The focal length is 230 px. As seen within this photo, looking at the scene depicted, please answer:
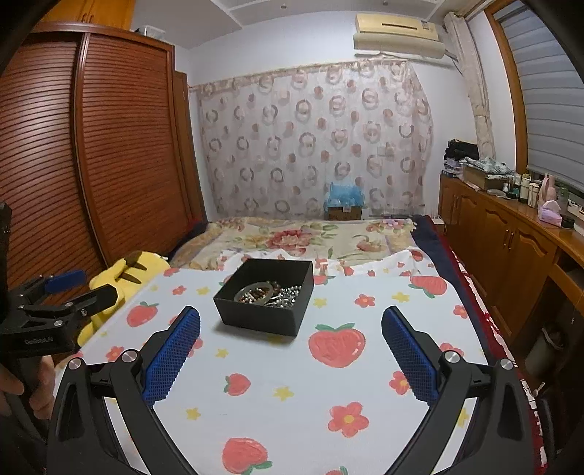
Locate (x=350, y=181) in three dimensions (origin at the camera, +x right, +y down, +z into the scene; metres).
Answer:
(0.572, -0.626, 2.048)

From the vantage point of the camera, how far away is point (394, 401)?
0.629 feet

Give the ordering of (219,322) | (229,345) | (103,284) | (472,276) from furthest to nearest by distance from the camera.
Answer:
(472,276)
(103,284)
(219,322)
(229,345)

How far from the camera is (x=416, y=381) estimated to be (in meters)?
0.07

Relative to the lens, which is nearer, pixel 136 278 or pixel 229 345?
pixel 229 345

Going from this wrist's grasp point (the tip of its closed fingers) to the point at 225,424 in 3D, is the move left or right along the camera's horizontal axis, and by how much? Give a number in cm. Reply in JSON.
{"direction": "left", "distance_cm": 7.6}

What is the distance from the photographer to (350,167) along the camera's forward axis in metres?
1.99

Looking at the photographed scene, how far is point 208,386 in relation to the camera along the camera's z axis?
239mm

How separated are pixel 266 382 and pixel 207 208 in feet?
8.17

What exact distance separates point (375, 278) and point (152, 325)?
17.37 inches

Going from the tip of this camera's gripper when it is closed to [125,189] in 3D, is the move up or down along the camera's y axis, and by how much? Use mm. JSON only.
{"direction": "up", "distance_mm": 315}

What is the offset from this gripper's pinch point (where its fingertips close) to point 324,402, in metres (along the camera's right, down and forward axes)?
(0.037, 0.141, 0.081)

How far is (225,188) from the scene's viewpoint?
2312mm

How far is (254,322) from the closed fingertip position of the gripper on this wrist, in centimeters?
21.4

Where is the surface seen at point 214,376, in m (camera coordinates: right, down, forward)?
(-0.103, 0.174, 0.254)

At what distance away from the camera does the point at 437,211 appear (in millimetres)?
1930

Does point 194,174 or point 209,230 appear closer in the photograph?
point 209,230

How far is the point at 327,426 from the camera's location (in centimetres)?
18.1

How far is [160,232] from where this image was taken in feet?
3.68

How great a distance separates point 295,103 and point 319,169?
696 mm

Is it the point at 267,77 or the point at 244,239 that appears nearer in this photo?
the point at 244,239

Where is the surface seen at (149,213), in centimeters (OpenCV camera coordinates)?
(-76.8, -18.1, 103.5)

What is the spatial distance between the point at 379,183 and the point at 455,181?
2.421 ft

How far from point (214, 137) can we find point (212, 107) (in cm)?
34.5

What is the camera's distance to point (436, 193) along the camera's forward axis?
1.87m

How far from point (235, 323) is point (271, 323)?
0.215ft

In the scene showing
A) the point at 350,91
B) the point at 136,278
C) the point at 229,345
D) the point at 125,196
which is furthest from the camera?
the point at 350,91
